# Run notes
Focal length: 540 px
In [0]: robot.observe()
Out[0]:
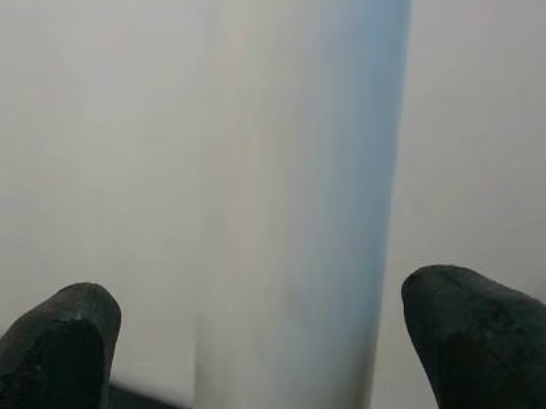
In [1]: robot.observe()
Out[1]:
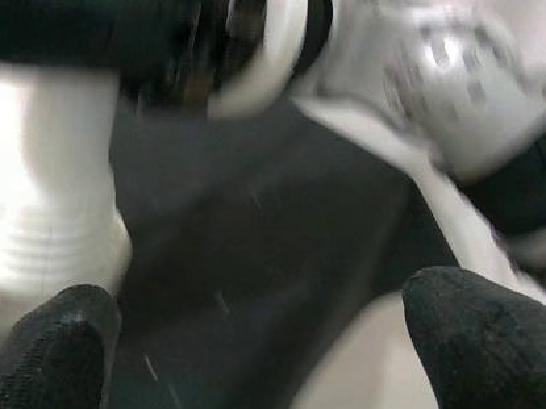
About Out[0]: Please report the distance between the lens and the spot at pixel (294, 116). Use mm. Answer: 88 millimetres
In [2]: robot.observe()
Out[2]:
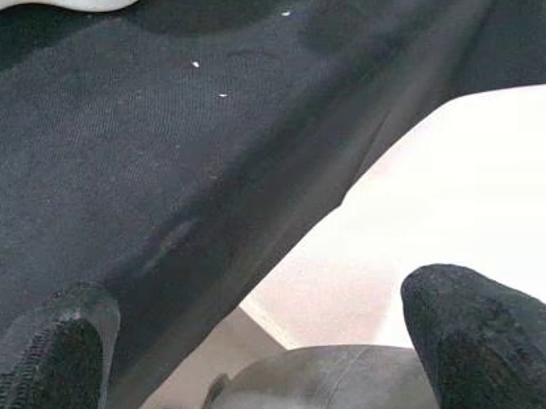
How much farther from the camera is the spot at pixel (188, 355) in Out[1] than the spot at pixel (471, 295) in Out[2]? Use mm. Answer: 143 millimetres
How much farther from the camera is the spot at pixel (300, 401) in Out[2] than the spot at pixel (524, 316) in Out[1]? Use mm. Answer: 337 millimetres
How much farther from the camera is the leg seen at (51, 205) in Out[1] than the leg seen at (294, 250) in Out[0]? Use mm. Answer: 80 millimetres
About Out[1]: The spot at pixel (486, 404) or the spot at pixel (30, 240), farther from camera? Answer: the spot at pixel (30, 240)
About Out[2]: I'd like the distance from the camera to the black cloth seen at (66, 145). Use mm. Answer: 171 millimetres
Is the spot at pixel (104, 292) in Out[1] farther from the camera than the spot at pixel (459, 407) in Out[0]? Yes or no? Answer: yes
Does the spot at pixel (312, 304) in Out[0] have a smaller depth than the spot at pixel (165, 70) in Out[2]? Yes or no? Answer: yes
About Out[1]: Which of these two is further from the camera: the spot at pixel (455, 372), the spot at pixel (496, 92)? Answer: the spot at pixel (496, 92)
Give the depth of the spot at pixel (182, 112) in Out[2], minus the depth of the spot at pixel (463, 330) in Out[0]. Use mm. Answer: 115 millimetres
